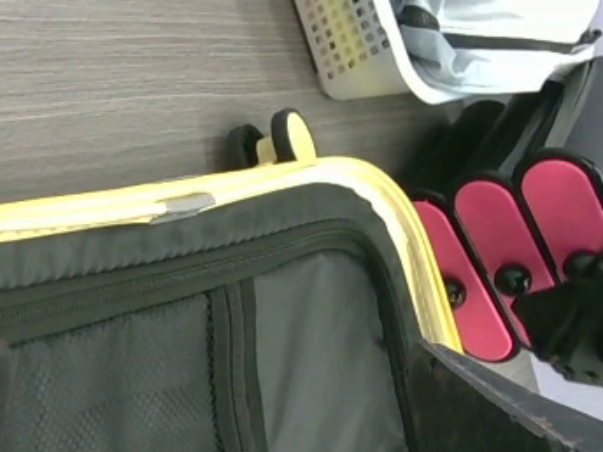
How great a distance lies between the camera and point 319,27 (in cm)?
58.4

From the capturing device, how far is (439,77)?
53.5 cm

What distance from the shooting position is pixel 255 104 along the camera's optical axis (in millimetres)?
547

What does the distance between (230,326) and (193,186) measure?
0.289 feet

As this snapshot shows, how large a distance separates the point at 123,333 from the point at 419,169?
410 millimetres

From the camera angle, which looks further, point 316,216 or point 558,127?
point 558,127

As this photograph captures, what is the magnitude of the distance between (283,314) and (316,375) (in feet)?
0.151

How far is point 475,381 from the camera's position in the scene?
118mm

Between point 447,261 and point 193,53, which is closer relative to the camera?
point 193,53

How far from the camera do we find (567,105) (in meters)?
0.583

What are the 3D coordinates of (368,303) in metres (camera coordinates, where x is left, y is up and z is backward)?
(-0.043, -0.052, -0.459)

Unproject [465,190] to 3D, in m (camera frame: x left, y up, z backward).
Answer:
(-0.134, 0.029, -0.590)

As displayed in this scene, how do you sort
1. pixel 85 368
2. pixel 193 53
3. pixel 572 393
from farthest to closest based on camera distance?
pixel 572 393 > pixel 193 53 > pixel 85 368

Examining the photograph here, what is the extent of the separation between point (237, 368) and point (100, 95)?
198mm

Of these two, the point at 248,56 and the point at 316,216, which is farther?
the point at 248,56

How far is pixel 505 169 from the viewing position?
569mm

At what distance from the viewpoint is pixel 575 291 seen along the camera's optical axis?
50.3 cm

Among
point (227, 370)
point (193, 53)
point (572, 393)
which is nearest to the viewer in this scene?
point (227, 370)

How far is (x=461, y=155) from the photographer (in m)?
0.657

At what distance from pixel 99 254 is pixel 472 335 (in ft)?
1.460

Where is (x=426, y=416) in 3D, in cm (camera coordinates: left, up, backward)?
(-2.5, -3.8, -14.0)

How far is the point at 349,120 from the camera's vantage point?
63.3 centimetres

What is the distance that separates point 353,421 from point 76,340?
7.91 inches
